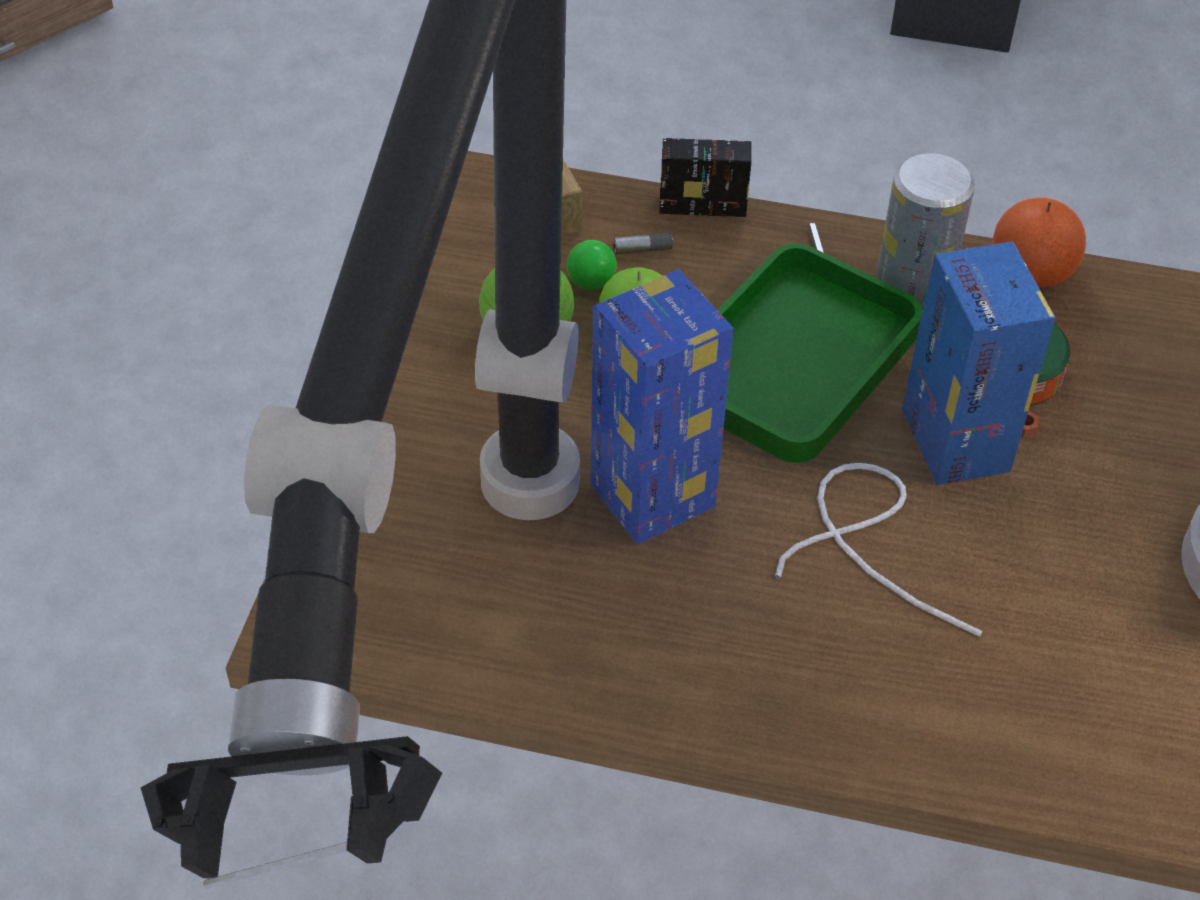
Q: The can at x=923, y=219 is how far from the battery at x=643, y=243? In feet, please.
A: 0.8
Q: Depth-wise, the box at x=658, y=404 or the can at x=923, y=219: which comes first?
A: box
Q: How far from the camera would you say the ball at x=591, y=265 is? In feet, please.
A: 5.0
